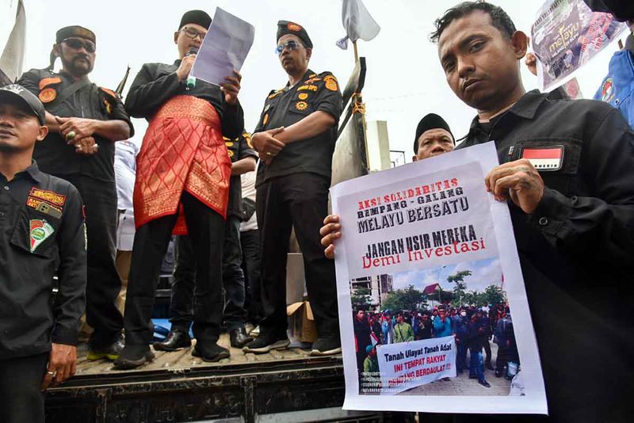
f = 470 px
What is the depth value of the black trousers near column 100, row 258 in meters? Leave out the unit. 2.28
